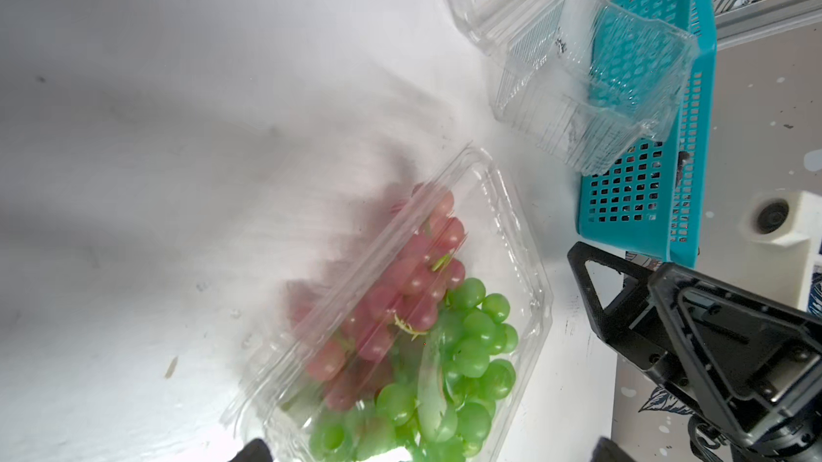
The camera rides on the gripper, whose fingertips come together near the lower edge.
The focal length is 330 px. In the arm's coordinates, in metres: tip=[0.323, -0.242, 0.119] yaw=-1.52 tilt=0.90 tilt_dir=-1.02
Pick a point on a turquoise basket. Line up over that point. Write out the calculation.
Turquoise basket: at (642, 201)
Going straight down, the gripper lands at: (275, 364)
Gap right in the picture ≈ 0.364 m
Gap up in the picture ≈ 0.096 m
Picture right, in the arm's axes = (cos(yaw), sin(yaw)) = (cos(-1.52), sin(-1.52)) = (0.051, -0.999)
Picture up, in the arm's axes = (-sin(yaw), cos(yaw)) = (0.999, 0.051)
Move = gap right × picture right + gap up × picture up = 0.364 × (0.051, -0.999) + 0.096 × (0.999, 0.051) = (0.114, -0.359) m
Goal = tip + move = (0.323, -0.242) + (0.114, -0.359) = (0.437, -0.601) m
Length of the move = √(0.114² + (-0.359)²) = 0.377 m
Lined up already (within 0.02 m)? 0.377 ≥ 0.02, so no
